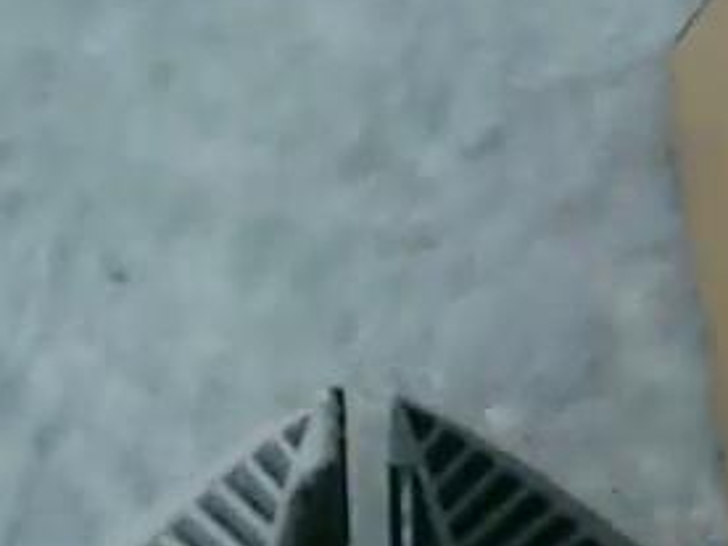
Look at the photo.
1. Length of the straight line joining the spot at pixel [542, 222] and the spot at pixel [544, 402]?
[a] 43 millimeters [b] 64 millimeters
[a] 43 millimeters
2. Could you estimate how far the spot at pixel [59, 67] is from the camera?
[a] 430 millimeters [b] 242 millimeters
[b] 242 millimeters
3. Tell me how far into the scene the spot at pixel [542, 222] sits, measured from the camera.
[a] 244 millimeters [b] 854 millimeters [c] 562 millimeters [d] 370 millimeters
[a] 244 millimeters
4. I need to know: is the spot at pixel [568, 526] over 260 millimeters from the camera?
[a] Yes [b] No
[b] No
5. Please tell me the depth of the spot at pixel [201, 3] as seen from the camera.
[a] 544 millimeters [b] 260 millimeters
[b] 260 millimeters
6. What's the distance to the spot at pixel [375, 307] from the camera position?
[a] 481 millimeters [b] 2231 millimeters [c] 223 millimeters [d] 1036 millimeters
[c] 223 millimeters
